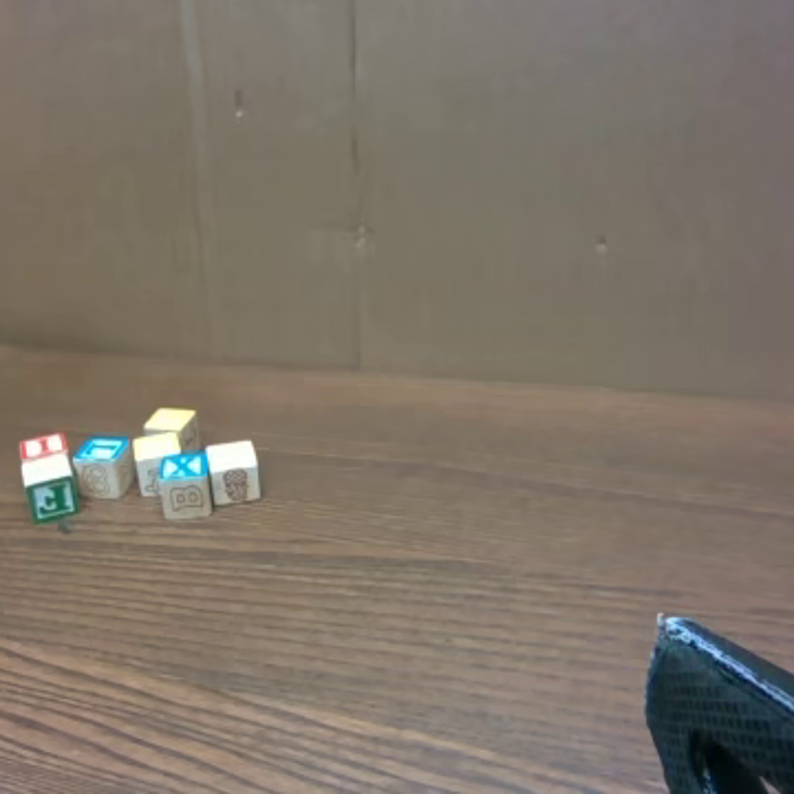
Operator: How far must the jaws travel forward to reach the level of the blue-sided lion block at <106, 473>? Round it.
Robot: 34 centimeters
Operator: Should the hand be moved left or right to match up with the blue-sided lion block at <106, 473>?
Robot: left
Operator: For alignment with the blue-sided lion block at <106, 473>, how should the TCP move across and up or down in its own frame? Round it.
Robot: left by 13 centimeters; down by 17 centimeters
